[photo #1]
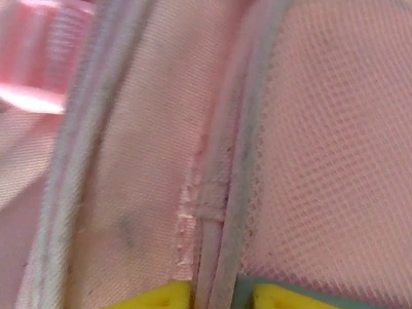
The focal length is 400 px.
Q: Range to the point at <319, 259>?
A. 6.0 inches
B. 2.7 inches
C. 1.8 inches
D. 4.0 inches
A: D
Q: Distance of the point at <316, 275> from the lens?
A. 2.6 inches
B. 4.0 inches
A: B
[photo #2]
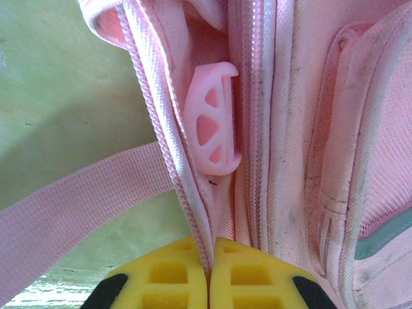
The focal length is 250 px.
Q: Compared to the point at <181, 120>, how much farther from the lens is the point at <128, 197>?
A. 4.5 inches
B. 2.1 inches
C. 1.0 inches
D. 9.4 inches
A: C
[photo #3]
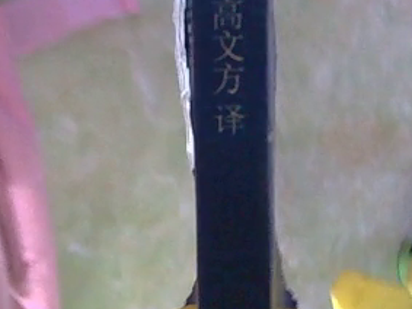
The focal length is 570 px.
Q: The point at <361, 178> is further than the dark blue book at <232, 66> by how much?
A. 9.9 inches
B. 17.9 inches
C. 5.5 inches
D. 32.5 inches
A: B
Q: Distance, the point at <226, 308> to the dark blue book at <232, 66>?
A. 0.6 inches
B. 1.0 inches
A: B
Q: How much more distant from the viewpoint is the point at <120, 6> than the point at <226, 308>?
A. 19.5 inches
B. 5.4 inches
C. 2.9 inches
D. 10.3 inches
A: D
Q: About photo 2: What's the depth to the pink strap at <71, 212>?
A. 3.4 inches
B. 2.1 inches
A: A
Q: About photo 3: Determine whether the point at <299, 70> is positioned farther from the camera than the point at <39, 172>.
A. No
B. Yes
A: B
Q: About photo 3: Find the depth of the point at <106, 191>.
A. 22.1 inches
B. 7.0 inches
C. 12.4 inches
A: C
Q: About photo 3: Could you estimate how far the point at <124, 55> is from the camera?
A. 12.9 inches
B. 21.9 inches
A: A
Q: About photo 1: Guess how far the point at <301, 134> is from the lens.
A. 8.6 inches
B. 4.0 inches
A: B
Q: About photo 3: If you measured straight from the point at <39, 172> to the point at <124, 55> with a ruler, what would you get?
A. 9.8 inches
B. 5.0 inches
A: B
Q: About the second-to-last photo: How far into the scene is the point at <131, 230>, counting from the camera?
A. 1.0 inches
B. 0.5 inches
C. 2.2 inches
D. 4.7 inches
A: D
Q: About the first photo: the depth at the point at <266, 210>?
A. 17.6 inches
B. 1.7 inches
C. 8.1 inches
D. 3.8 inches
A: D
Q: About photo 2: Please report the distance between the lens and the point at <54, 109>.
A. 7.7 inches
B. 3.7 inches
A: B
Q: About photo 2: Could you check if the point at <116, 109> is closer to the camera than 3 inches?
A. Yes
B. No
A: B
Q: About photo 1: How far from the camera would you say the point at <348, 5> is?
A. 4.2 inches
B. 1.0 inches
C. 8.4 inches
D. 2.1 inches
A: A
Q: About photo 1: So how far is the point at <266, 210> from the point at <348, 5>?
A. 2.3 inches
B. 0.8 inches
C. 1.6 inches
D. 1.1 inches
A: A
